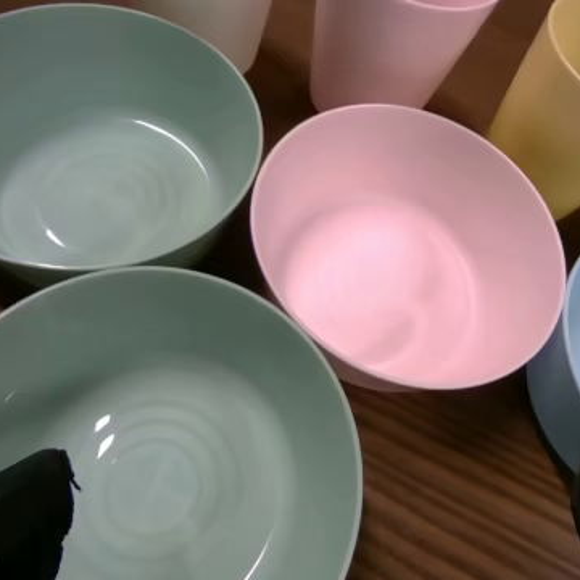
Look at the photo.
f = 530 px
1. L/R offset to the pale green bowl @ <144, 369> from the tips? No need to be exact.
Left: 66 mm
2. Along the approach axis only, how far from the fingertips to the pale green bowl @ <144, 369>? No need to be exact.
About 87 mm
